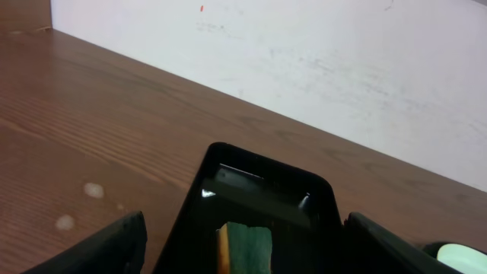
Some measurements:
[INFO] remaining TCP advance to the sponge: 99mm
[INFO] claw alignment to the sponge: right 1mm, down 131mm
